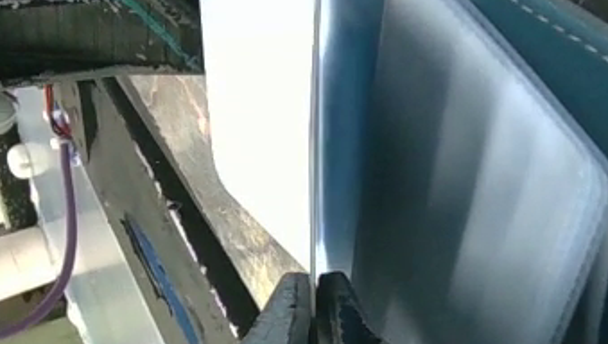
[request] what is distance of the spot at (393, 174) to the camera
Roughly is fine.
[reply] Estimated at 0.14 m.
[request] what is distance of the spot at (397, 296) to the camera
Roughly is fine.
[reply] Estimated at 0.14 m.
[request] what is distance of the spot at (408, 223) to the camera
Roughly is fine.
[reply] Estimated at 0.14 m.
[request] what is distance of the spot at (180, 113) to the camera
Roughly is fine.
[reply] Estimated at 0.30 m.
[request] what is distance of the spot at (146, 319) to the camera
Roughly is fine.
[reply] Estimated at 0.48 m.
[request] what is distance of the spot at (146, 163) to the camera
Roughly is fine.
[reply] Estimated at 0.37 m.
